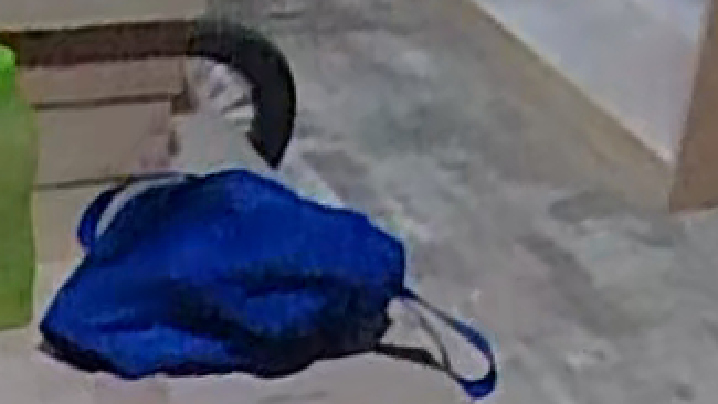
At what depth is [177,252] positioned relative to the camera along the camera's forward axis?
114.2cm

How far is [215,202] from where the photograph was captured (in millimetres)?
1181

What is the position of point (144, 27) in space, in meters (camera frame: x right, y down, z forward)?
(-0.172, -0.140, 1.287)

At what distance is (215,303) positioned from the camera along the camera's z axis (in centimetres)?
113.9

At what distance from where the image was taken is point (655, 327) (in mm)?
2778

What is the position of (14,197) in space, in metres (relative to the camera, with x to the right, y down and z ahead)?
(-0.260, -0.004, 1.199)

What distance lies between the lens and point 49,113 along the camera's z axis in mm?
1202

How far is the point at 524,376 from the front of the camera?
2586 millimetres

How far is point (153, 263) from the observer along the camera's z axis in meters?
1.136

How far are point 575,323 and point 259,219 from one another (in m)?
1.671

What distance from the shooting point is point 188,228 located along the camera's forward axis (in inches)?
45.58

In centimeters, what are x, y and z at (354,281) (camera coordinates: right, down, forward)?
(-0.3, 5.8, 117.4)

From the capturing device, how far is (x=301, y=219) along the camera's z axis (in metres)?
1.176
